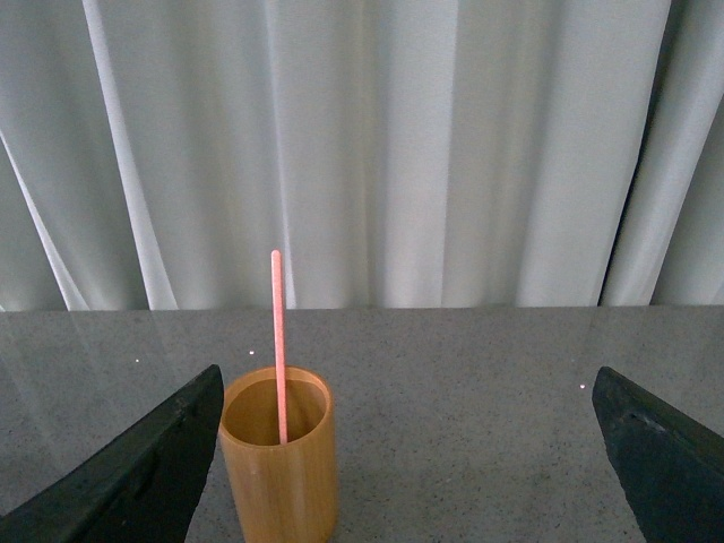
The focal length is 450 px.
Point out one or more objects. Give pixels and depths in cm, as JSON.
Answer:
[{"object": "holder", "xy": [279, 464], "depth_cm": 28.4}]

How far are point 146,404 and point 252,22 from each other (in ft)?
1.42

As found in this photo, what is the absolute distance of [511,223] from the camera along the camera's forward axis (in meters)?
0.60

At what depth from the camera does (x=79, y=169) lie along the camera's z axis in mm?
557

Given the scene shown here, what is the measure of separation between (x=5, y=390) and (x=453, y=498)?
1.665ft

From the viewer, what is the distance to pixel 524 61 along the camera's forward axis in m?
0.49

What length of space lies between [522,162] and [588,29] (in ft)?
0.50

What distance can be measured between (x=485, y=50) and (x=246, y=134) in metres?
0.29

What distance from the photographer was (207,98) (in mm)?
524

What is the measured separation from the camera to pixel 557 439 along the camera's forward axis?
0.44m

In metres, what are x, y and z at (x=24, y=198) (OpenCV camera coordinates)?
(-0.443, -0.103, 0.584)

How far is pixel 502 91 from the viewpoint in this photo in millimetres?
505

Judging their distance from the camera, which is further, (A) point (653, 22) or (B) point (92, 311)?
(B) point (92, 311)

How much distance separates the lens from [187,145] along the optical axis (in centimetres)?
53.5

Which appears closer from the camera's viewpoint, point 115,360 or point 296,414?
point 296,414

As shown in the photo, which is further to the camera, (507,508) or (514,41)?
(514,41)

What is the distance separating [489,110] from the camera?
1.679ft

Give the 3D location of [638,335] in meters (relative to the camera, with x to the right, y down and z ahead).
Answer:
(0.359, 0.076, 0.582)
